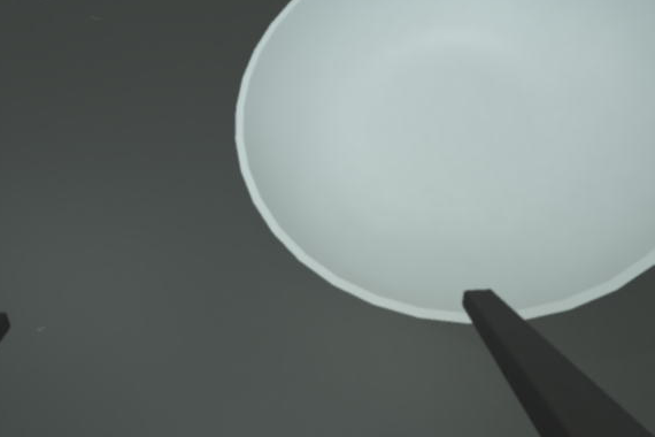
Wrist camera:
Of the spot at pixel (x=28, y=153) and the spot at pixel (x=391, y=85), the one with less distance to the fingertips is the spot at pixel (x=391, y=85).
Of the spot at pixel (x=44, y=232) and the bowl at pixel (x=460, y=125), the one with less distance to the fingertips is the bowl.
